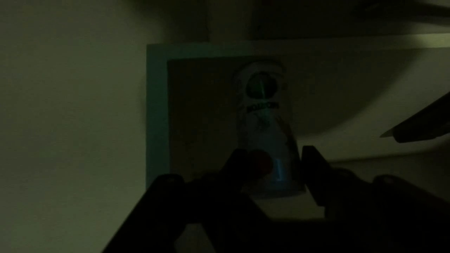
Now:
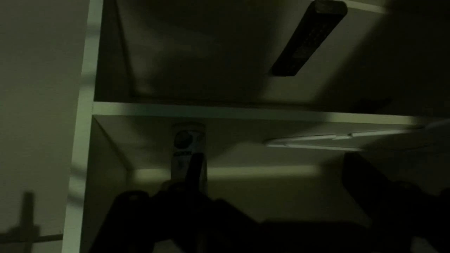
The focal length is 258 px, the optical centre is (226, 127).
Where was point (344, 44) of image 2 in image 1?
out of view
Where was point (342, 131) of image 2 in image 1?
out of view
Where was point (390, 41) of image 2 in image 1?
out of view
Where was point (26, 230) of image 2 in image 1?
out of view
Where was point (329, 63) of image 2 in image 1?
out of view
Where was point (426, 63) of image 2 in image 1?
out of view
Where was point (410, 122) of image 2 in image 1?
out of view
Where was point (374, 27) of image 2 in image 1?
out of view
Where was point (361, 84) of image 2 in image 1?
out of view
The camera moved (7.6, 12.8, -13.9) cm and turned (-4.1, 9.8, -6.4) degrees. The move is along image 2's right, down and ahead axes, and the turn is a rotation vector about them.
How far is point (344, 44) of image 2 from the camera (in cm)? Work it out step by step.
Same point in image 1: out of view, so can't triangulate
Depth ≈ 48.8 cm
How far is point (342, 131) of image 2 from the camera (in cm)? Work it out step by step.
Same point in image 1: out of view, so can't triangulate
Depth ≈ 36.6 cm
